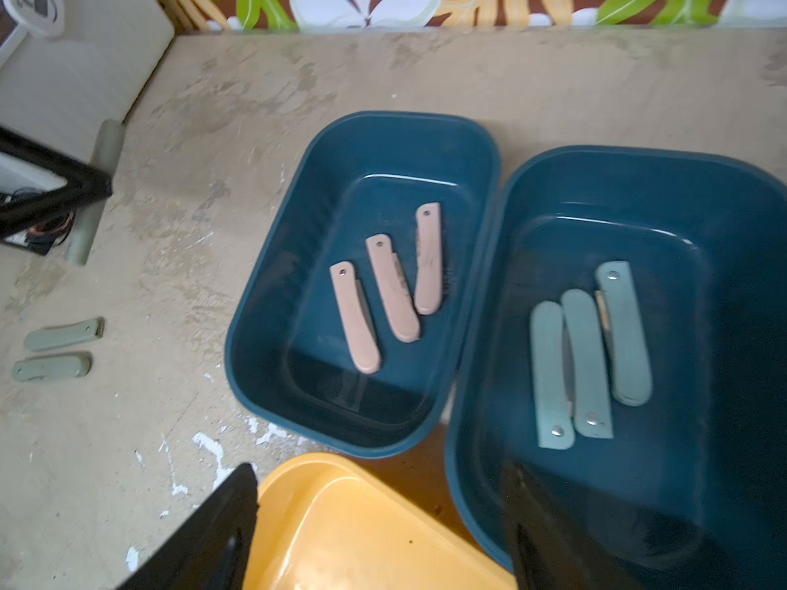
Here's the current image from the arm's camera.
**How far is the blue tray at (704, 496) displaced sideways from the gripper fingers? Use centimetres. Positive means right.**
19.4

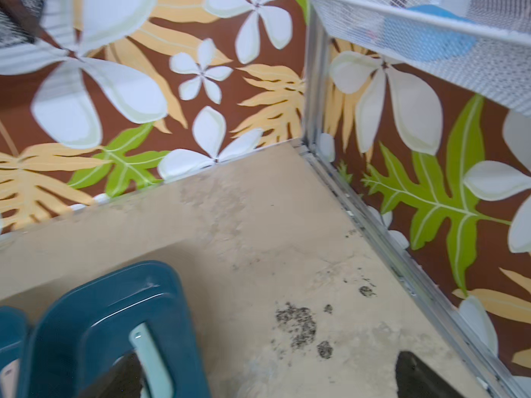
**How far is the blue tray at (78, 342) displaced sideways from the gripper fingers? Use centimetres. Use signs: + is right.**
-23.7

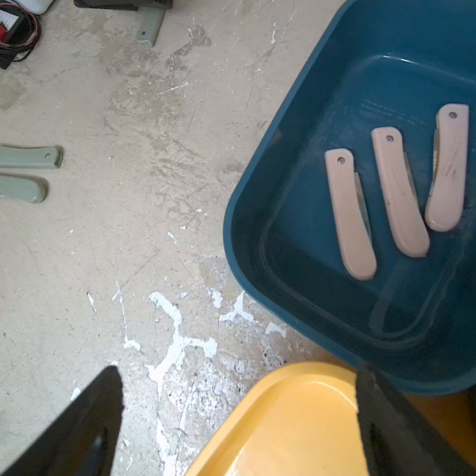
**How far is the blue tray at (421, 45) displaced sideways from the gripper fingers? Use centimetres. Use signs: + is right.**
15.0

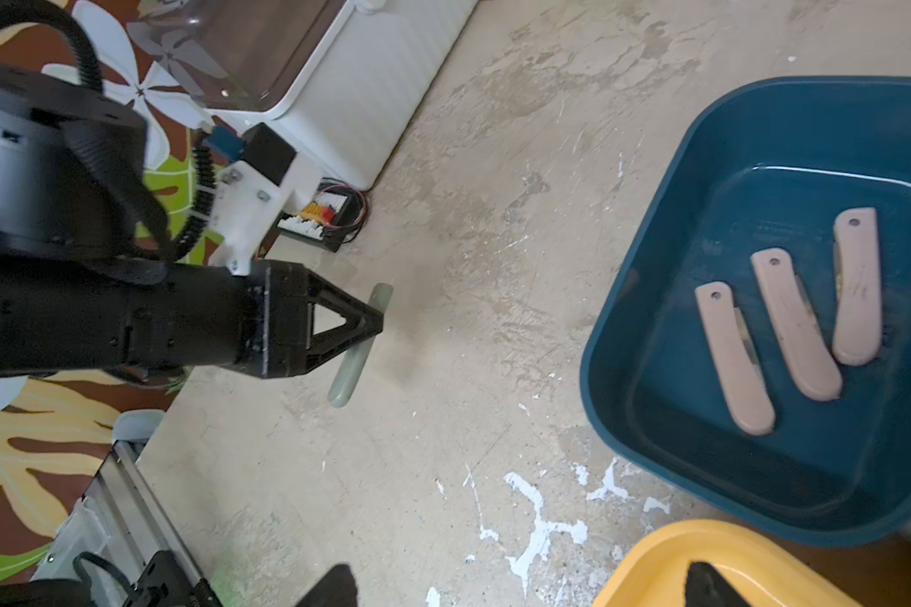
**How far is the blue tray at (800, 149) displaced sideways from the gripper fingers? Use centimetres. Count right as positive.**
19.2

